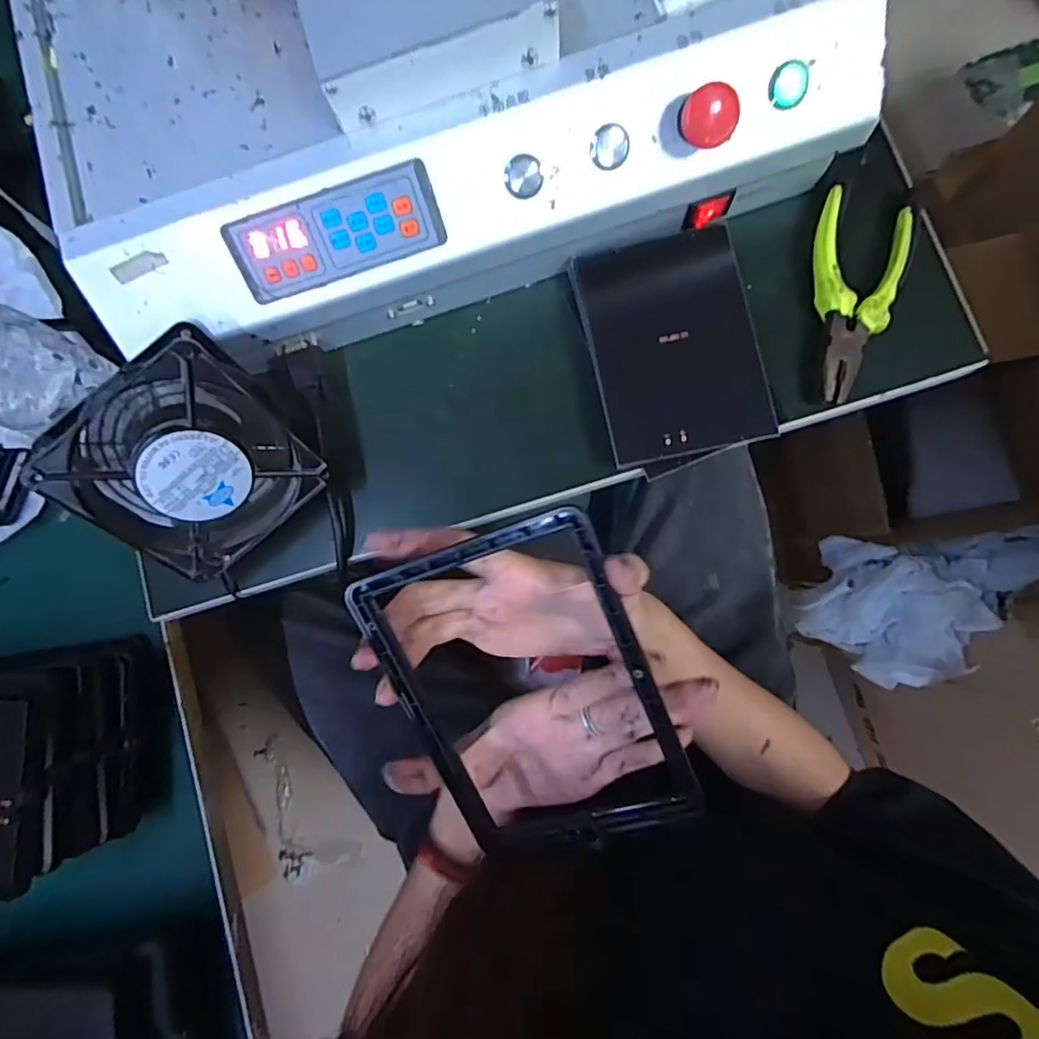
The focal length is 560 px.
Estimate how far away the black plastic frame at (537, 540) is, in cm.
26.2
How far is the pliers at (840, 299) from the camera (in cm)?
36.7
